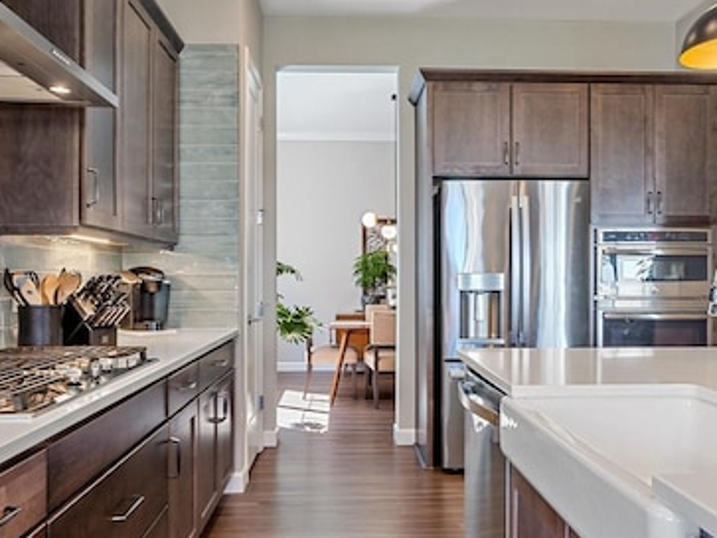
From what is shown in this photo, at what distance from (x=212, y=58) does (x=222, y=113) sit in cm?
31

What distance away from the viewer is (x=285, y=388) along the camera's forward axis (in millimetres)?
7363

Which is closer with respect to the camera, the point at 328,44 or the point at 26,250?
the point at 26,250

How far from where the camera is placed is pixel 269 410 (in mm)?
4711

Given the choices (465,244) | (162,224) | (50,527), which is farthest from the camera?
(465,244)

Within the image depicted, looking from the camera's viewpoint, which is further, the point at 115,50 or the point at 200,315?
the point at 200,315

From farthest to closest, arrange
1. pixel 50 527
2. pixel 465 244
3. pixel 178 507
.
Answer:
pixel 465 244
pixel 178 507
pixel 50 527

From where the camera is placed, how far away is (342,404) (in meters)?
6.27

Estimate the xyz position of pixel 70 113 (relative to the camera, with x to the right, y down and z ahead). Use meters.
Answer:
(-1.04, -0.56, 2.58)

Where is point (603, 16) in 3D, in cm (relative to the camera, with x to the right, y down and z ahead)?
(168, -172, 479)

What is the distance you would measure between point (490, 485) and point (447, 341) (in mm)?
2244

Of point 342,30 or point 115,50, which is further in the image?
point 342,30

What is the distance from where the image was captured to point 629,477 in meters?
0.97

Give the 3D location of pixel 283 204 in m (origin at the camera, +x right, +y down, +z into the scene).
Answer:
(-0.94, -0.80, 8.86)

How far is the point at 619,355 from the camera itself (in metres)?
2.31

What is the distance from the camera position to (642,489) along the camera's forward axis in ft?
3.02

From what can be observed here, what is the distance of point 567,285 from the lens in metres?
4.19

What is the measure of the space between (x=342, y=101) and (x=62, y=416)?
6.22 m

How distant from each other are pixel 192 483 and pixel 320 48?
321 centimetres

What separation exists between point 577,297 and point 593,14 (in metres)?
2.00

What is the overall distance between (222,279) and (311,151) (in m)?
5.40

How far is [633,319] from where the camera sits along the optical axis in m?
4.20

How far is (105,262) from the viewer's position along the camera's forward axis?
11.8 ft
